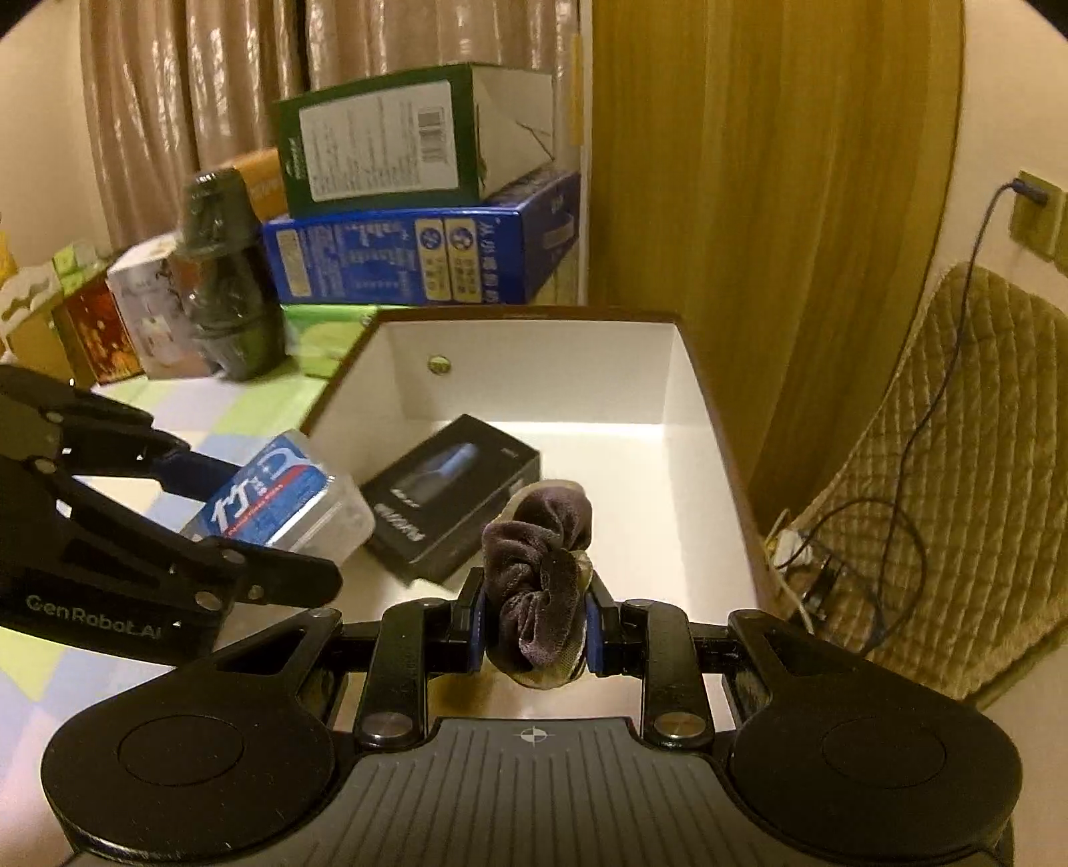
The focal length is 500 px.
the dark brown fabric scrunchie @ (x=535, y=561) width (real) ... 2.7 cm
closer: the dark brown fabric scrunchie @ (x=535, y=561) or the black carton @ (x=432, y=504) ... the dark brown fabric scrunchie
